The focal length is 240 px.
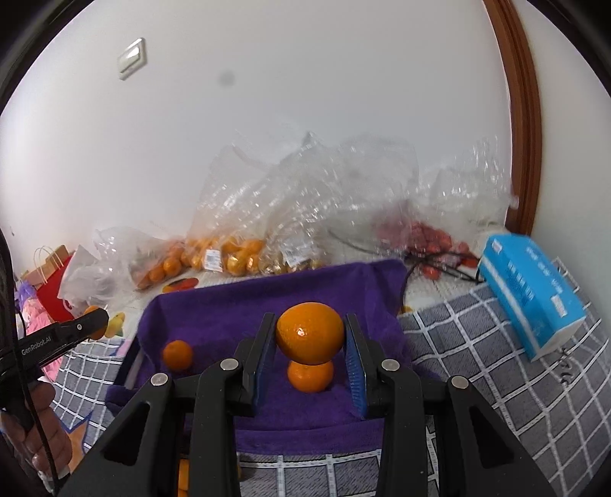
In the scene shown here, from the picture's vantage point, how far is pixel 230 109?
0.346 meters

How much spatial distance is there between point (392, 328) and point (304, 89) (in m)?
0.384

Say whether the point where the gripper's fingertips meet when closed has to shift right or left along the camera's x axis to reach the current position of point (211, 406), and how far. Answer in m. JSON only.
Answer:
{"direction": "left", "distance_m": 0.030}

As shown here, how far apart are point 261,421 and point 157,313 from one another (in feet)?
0.770

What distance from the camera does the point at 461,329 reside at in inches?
8.45

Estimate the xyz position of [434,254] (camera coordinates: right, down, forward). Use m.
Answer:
(0.177, -0.008, 0.302)

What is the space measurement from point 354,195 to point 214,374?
25.2cm

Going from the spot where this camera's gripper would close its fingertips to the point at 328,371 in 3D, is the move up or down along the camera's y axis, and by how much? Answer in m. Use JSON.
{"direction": "down", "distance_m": 0.062}

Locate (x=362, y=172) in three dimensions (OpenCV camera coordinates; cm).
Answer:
(5.7, -9.6, 24.1)

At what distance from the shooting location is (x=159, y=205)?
0.454 meters

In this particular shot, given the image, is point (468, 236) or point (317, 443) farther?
point (468, 236)

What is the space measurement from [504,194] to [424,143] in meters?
0.172

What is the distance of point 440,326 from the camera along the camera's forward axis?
0.229 m

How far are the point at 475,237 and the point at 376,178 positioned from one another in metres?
0.238

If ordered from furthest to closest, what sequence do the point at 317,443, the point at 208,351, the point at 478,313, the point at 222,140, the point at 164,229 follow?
the point at 164,229, the point at 222,140, the point at 208,351, the point at 478,313, the point at 317,443

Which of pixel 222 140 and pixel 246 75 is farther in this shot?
pixel 222 140

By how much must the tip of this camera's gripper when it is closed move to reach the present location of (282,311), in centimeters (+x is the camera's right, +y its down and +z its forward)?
(-3.6, 2.8, 16.9)

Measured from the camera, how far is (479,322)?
8.19 inches

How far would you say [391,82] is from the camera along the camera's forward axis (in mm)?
303

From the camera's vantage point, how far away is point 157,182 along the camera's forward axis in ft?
1.388

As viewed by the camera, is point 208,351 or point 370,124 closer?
point 208,351

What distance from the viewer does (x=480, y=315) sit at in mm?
212

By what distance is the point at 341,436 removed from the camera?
0.451ft

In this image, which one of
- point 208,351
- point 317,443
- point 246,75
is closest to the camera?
point 317,443

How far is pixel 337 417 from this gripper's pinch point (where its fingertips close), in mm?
113

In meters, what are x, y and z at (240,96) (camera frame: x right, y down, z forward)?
(-0.125, -0.293, 0.332)

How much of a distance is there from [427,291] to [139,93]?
0.657m
